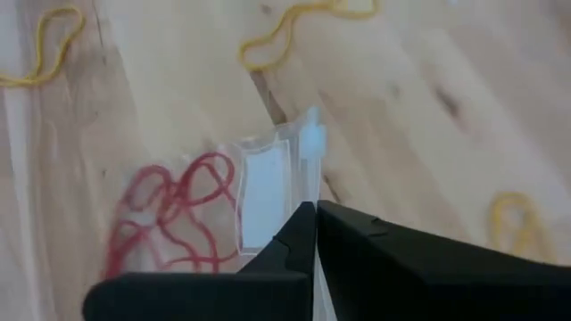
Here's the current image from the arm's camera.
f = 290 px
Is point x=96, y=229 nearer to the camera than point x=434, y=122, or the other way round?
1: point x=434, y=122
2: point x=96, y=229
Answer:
2
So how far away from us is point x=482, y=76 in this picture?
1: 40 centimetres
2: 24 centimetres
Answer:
2
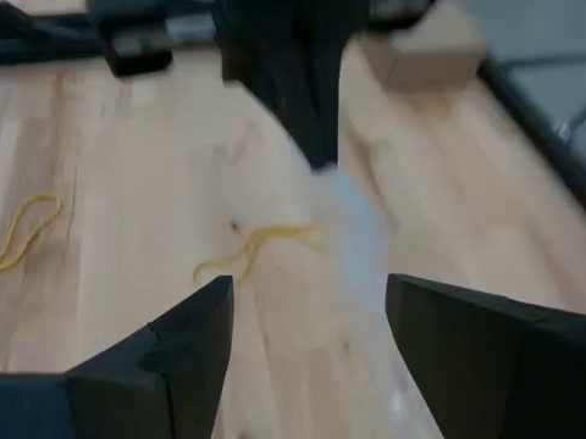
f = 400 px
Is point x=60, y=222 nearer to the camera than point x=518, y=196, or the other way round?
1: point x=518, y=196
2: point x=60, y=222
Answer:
2
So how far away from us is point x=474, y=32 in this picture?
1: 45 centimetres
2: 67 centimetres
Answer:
1
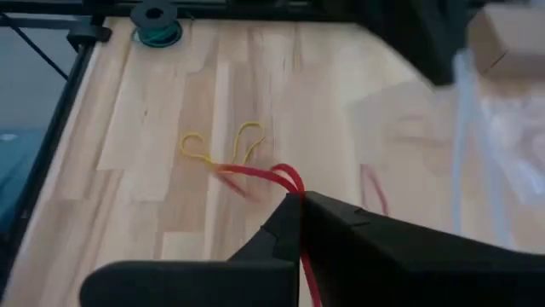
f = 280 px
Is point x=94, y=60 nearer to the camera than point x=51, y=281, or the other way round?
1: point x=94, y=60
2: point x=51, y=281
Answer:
2
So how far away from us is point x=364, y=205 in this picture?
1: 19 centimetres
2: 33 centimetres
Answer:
2
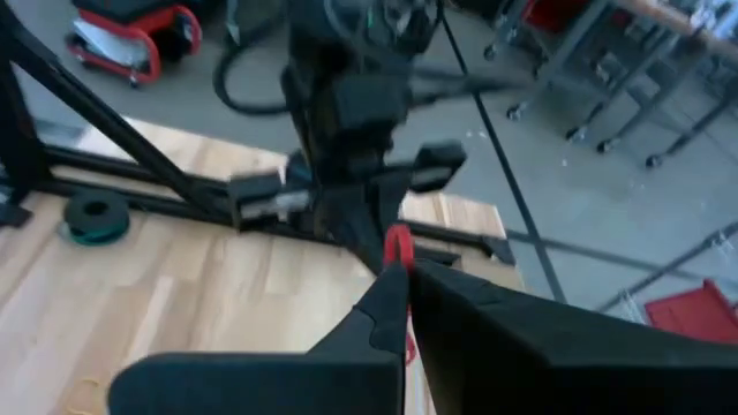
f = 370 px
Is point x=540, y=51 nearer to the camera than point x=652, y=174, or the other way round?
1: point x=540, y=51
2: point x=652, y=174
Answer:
2
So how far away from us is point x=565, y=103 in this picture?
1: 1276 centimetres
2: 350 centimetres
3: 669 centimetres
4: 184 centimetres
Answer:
2
